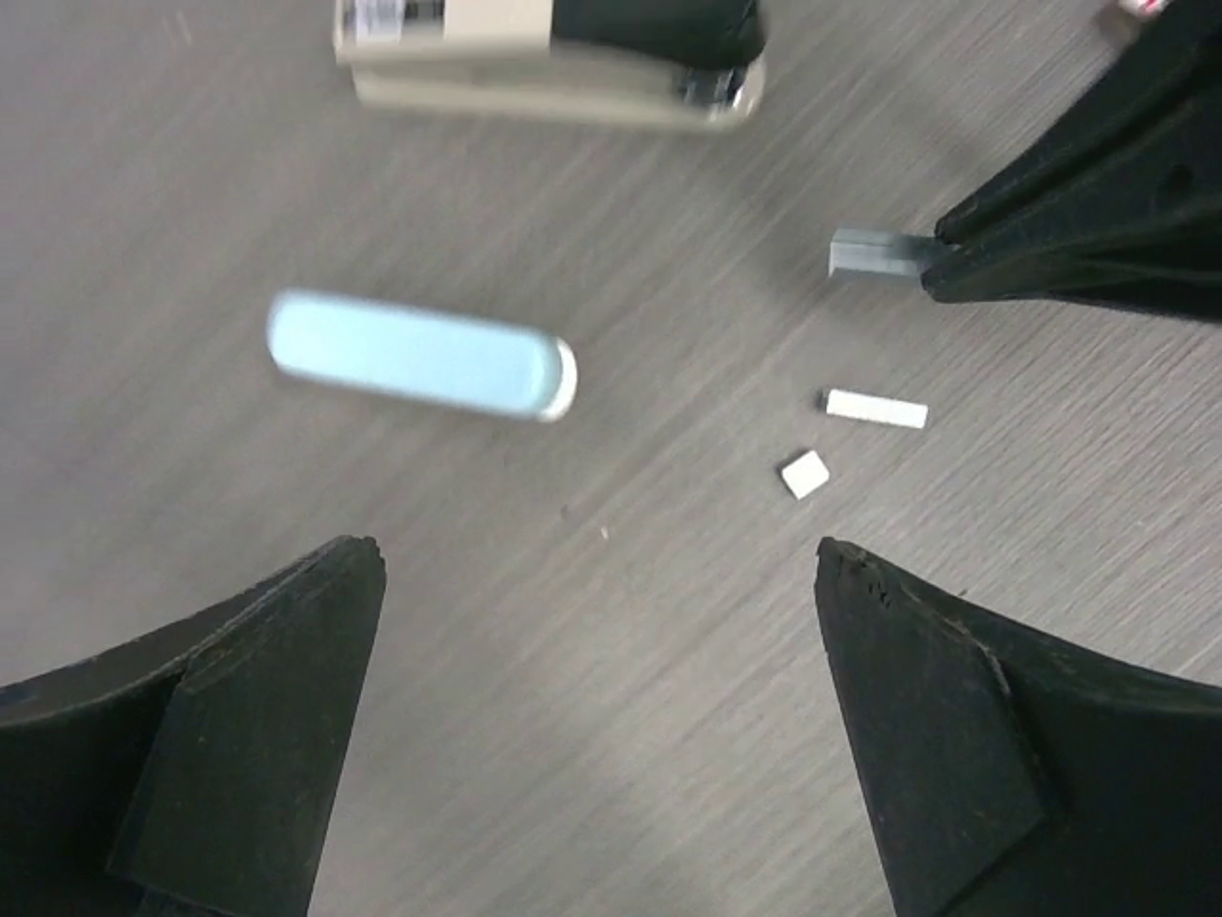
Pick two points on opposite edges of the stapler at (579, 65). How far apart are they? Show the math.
True size ≈ 15.1 cm
Opposite edges: (344, 65), (762, 65)
Size in pixels = 762 − 344 = 418 px
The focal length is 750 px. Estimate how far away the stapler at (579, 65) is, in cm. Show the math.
Depth = focal length × true size / size in pixels = 750 × 15.1 / 418 = 27.1 cm
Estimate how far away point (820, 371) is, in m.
0.284
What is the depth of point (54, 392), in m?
0.300
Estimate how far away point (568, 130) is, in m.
0.283
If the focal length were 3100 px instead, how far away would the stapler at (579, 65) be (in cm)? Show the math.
Depth = focal length × true size / size in pixels = 3100 × 15.1 / 418 = 112.0 cm
